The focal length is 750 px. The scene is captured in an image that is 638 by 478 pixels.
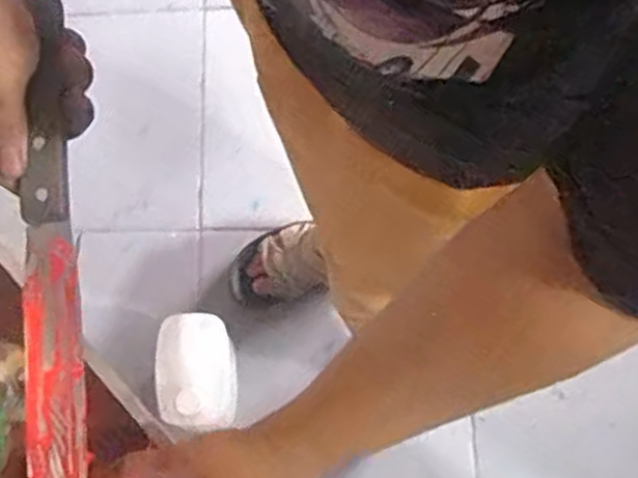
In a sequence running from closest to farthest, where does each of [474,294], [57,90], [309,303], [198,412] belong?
[474,294]
[57,90]
[198,412]
[309,303]

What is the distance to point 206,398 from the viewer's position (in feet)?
2.933

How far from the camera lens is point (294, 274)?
1.143 meters

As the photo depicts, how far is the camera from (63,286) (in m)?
0.368

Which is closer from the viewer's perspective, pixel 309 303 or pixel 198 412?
pixel 198 412

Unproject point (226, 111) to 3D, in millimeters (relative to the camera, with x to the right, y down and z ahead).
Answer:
(-160, -215, 1253)

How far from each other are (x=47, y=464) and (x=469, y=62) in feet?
0.953

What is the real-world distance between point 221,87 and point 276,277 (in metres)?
0.350

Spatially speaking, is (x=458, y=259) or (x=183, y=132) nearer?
(x=458, y=259)

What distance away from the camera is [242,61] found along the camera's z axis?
1.265 metres

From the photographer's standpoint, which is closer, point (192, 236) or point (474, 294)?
point (474, 294)

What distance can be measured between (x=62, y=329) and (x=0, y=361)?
4.34 inches

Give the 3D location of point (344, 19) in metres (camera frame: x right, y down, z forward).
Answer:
(0.011, -0.108, 0.374)

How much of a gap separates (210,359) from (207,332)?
34 mm

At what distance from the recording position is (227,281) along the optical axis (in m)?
1.156

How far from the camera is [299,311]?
3.773ft

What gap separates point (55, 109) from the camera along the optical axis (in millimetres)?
363

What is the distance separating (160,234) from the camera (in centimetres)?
118.5

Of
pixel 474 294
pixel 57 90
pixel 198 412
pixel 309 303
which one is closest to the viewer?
pixel 474 294

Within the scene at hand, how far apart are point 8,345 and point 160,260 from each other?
72.5cm

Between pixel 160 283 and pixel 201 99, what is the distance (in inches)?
12.74

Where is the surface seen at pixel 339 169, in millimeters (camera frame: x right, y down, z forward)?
(12, -47, 515)

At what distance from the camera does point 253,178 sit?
1229mm
